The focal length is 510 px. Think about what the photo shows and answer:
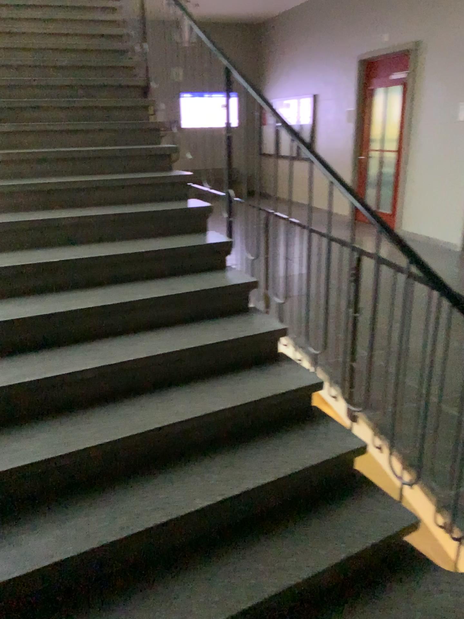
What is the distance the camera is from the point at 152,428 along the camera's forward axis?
76.8 inches

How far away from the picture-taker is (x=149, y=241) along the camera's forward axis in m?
2.84

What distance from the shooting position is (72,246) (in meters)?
2.72

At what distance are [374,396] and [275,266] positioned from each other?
1.35 metres

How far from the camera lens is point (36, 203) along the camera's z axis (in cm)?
296

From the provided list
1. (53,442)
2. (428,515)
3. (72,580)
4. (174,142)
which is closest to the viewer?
(72,580)

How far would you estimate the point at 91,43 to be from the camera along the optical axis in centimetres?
449

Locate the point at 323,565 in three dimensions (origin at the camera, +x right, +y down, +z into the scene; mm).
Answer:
(307, 869, 1685)

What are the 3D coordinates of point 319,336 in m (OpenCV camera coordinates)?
(0.62, 0.24, 3.59)

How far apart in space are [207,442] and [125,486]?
38cm

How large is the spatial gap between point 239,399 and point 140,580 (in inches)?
30.0

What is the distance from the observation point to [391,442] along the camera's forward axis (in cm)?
228

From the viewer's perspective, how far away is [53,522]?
1.68 meters

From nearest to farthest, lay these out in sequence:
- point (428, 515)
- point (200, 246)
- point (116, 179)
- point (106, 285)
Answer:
point (428, 515) < point (106, 285) < point (200, 246) < point (116, 179)

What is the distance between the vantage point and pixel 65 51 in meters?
4.34

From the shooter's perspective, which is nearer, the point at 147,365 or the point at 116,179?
the point at 147,365

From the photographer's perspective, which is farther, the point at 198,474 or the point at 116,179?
the point at 116,179

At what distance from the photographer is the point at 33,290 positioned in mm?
2500

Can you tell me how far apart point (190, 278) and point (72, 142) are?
1488mm

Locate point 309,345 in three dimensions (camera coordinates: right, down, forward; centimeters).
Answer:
(58, 32, 379)

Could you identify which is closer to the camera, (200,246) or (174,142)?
(200,246)

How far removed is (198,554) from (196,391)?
66cm

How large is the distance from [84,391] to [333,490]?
1.09 metres
